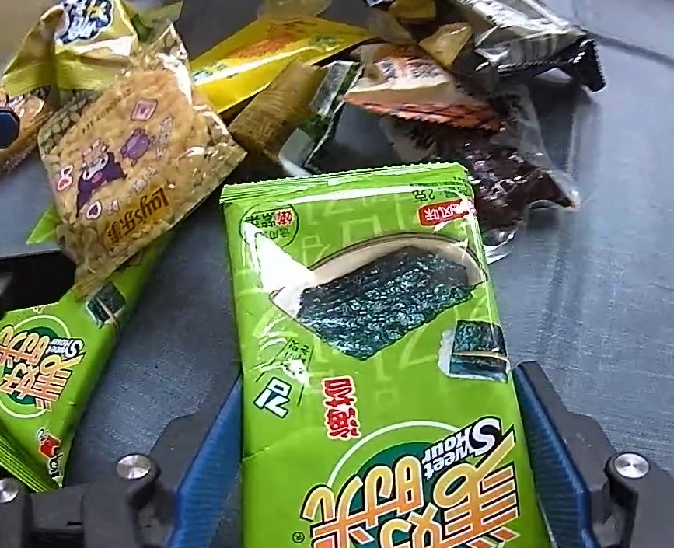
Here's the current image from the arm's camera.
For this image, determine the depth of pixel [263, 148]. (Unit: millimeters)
171 millimeters.
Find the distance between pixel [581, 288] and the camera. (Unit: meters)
0.157 meters.
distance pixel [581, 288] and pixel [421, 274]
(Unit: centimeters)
7.5 centimeters.
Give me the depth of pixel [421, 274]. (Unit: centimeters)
12.2 centimeters.
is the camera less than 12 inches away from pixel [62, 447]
Yes.
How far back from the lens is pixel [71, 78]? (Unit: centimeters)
21.0 centimeters.
